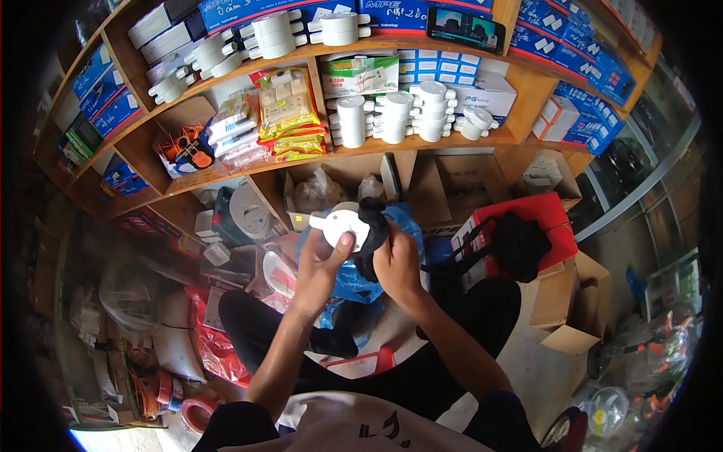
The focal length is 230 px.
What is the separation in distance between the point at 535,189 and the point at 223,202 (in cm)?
145.2

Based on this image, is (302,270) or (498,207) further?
(498,207)

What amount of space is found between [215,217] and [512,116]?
4.036ft

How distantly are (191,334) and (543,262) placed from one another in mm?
1544

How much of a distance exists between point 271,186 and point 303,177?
14.4 centimetres

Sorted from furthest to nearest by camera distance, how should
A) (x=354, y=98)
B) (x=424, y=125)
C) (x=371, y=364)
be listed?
(x=371, y=364) → (x=424, y=125) → (x=354, y=98)

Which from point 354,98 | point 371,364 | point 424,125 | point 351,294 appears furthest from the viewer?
point 371,364

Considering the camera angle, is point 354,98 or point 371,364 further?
point 371,364

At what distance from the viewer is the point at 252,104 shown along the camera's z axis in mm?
472

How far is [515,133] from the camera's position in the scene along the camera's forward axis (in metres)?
0.61

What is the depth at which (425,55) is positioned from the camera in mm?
420

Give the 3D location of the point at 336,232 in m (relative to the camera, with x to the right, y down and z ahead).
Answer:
(-0.036, 0.008, 0.315)

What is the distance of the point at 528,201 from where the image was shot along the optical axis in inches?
23.11

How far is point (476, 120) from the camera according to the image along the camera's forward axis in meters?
0.55

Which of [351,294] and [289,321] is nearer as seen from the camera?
[289,321]

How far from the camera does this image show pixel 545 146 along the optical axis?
0.66 m

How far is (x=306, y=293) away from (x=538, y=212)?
2.281 ft

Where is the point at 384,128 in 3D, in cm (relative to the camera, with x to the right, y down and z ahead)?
(5.6, -25.6, 56.4)

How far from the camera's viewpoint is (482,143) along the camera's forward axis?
0.62 meters

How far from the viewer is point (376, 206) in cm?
29.5

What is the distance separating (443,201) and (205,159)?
80.6cm

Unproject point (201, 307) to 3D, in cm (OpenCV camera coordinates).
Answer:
(-77.0, 38.6, 85.9)

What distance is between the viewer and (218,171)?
55.6 centimetres
